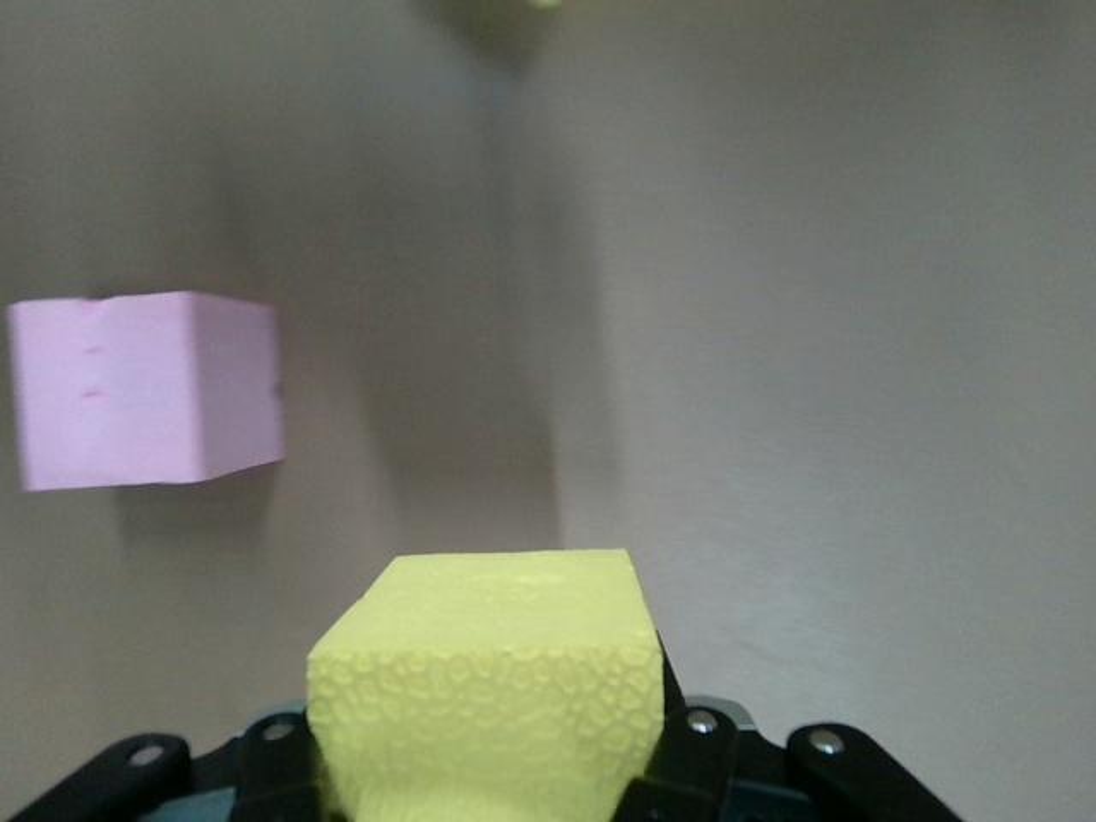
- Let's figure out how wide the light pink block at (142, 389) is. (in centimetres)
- 5.8 cm.
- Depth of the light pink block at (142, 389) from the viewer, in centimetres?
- 20.7 cm.
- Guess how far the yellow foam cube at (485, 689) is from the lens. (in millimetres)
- 111 mm.
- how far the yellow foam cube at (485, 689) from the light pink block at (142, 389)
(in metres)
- 0.161 m.
